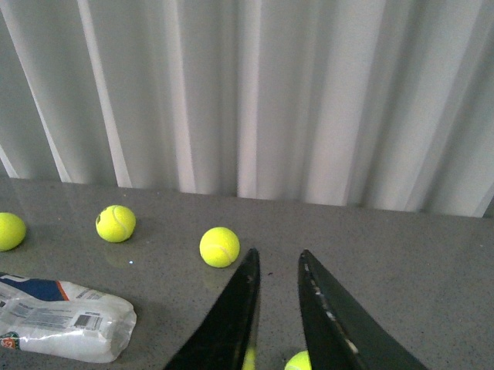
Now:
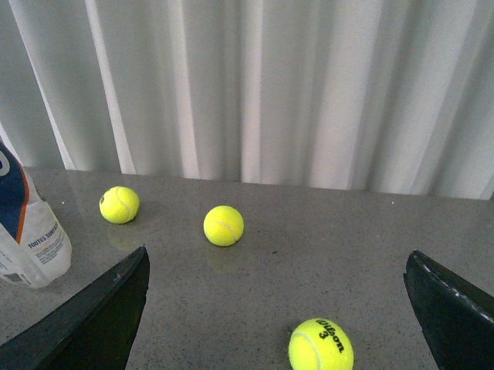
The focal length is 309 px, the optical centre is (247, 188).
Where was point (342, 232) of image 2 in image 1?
[337, 252]
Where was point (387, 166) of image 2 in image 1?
[383, 183]
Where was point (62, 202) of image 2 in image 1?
[59, 218]
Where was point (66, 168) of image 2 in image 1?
[62, 180]
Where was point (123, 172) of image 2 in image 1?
[120, 185]
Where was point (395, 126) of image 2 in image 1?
[391, 144]
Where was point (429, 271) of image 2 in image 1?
on the gripper
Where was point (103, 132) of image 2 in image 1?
[99, 145]
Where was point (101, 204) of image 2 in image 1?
[97, 224]
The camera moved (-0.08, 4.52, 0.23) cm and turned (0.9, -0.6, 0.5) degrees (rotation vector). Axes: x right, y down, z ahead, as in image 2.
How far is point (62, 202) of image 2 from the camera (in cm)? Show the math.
Match in image 1: (59, 218)
Lens distortion: small
Without the rotation = (59, 218) rotated by (-0.9, 0.6, -0.5) degrees = (63, 224)
Parallax in y = 224 - 202 = 22 px
Pixels from centre = 224 - 188 = 36 px
Depth = (focal length · move down - pixels from centre · move ahead) / parallax = (309 · 4.52 - 36 · 0.23) / 22 = (1396.68 - 8.28) / 22 = 1388.4 / 22 = 63.1 cm
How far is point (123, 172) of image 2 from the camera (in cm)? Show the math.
Match in image 1: (120, 185)
Lens distortion: small
Without the rotation = (120, 185) rotated by (-0.9, 0.6, -0.5) degrees = (124, 191)
Parallax in y = 191 - 172 = 19 px
Pixels from centre = 191 - 188 = 3 px
Depth = (focal length · move down - pixels from centre · move ahead) / parallax = (309 · 4.52 - 3 · 0.23) / 19 = (1396.68 - 0.69) / 19 = 1395.99 / 19 = 73.5 cm
